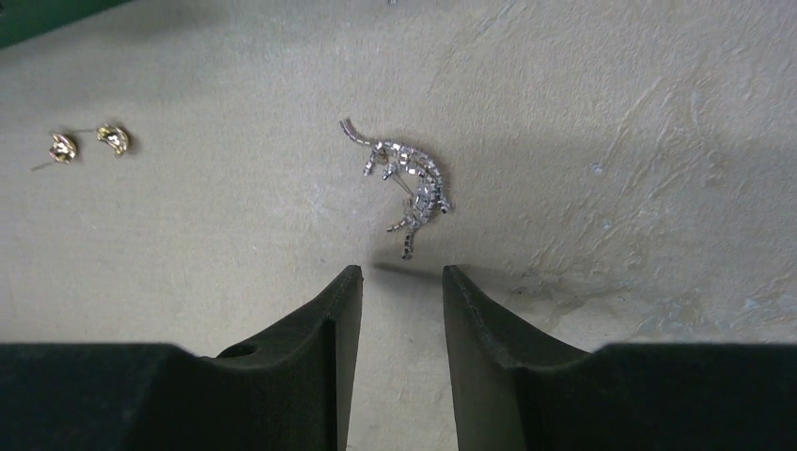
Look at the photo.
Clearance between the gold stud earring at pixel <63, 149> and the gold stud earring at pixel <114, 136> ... 0.018m
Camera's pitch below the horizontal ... 62°
